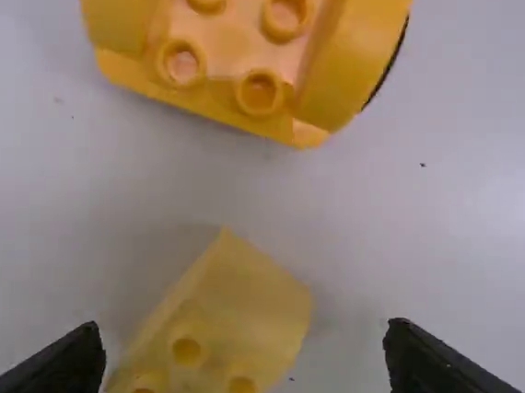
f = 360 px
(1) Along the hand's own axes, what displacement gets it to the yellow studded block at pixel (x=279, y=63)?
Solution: 0.7 centimetres right, 6.8 centimetres up, 0.5 centimetres forward
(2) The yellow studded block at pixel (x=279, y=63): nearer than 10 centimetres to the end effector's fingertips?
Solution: Yes
